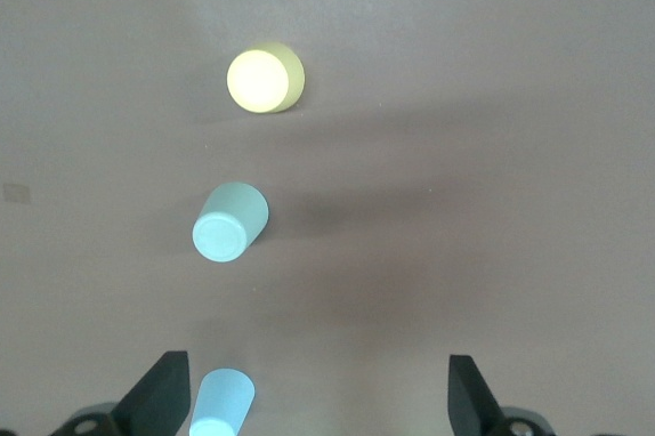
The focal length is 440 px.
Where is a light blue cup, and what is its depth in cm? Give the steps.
Pixel: (233, 216)
Edge pixels: (206, 203), (252, 240)
Span in pixels = √((252 - 206)² + (240 - 203)²) = 59 px
Actual span ≈ 6.4 cm
Distance = focal length × actual span / span in pixels = 440 × 6.4 / 59 = 47.7 cm
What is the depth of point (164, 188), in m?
0.521
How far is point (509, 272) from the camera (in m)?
0.564
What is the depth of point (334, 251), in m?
0.551
